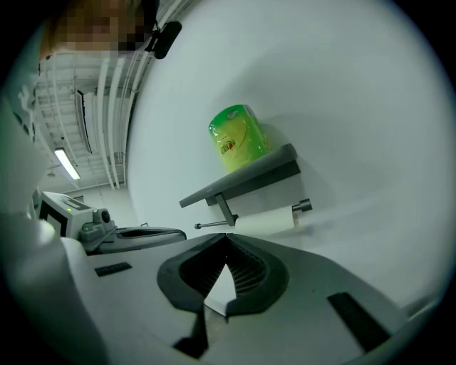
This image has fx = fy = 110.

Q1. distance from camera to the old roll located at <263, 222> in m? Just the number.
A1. 0.156

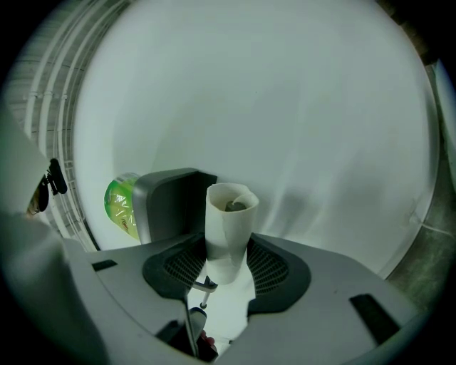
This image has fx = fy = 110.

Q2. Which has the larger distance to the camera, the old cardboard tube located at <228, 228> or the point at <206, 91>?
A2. point at <206, 91>

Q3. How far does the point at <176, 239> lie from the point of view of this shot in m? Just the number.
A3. 0.072

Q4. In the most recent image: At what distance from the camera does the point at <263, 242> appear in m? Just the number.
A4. 0.071

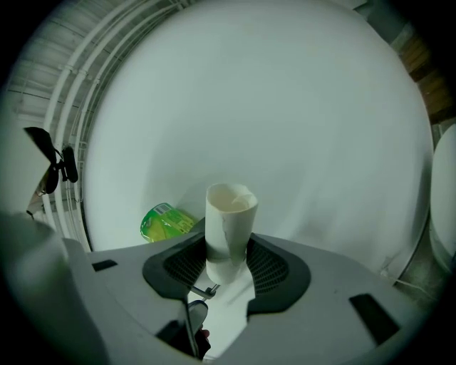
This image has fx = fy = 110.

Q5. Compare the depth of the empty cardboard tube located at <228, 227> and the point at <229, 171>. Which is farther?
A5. point at <229, 171>

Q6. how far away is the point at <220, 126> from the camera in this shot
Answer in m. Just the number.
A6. 0.209

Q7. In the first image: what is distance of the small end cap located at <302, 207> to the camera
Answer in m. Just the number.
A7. 0.128

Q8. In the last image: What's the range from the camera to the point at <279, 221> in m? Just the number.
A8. 0.194

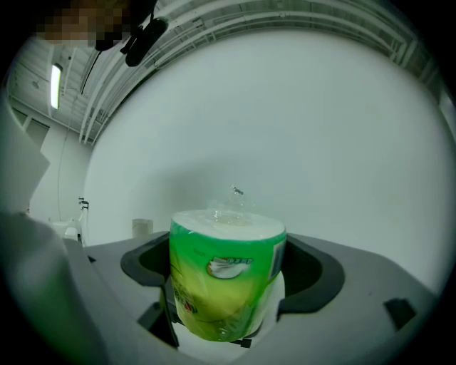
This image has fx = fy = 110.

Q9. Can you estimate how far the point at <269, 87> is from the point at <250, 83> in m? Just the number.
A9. 0.055

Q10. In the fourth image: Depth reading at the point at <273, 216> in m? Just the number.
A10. 0.157

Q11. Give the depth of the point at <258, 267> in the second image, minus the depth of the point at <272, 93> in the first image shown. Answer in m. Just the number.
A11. -0.101

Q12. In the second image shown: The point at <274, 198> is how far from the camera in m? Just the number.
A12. 0.146

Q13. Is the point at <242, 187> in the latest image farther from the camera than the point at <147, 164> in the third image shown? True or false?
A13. False.

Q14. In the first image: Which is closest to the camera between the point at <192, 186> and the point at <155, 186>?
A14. point at <192, 186>

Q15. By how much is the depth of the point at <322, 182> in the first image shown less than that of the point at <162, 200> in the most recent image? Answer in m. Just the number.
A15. 0.088

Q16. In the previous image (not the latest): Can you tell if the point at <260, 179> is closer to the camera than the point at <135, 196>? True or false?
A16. True.

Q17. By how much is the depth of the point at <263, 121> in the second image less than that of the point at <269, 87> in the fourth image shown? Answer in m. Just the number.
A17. 0.083

